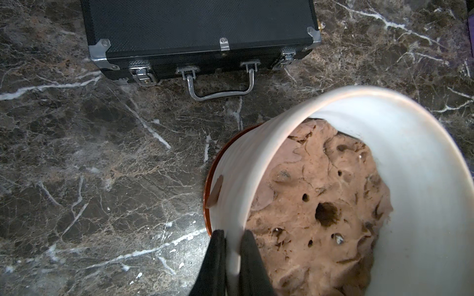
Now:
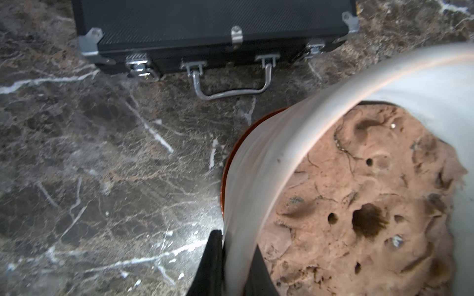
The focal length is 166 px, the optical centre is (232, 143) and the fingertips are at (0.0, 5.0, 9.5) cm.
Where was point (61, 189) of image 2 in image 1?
[63, 187]
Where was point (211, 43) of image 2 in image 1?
[203, 51]
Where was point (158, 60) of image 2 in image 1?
[157, 66]
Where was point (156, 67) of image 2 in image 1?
[155, 72]
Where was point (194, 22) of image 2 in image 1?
[188, 34]
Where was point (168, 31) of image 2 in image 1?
[167, 41]
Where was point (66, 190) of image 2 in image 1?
[68, 189]
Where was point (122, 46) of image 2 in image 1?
[127, 53]
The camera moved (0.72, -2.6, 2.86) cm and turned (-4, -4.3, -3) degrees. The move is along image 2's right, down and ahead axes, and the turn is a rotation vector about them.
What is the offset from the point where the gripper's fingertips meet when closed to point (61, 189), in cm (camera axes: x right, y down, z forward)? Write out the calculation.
Same point in image 1: (63, 187)
Lens distortion: small
Without the rotation = (63, 187) rotated by (4, 4.3, 3) degrees = (87, 164)
Disparity in x = 87 - 61 = 26 px
Pixels from centre = 87 - 232 = -145 px
Depth = (focal length × move right - pixels from centre × move ahead) / disparity = (166 × 0.72 - (-145) × 2.86) / 26 = (119.52 - (-414.7)) / 26 = 534.22 / 26 = 20.5 cm
Right of the camera ≈ -21.2 cm
Down from the camera ≈ 5.3 cm
From the fingertips = (right, down, depth) - fingertips = (-21.2, 5.3, 20.5) - (0.0, 5.0, 9.5) = (-21.2, 0.3, 11.0) cm
Between the fingers? no
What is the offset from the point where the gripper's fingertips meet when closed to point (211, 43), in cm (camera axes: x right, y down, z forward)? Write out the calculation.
Same point in image 1: (203, 51)
Lens distortion: small
Without the rotation = (203, 51) rotated by (4, 4.3, 3) degrees = (220, 35)
Disparity in x = 220 - 211 = 9 px, too small to triangulate
Estimated depth ≈ 17.1 cm
Right of the camera ≈ -2.2 cm
Down from the camera ≈ -9.6 cm
From the fingertips = (right, down, depth) - fingertips = (-2.2, -9.6, 17.1) - (0.0, 5.0, 9.5) = (-2.2, -14.6, 7.6) cm
Between the fingers? no
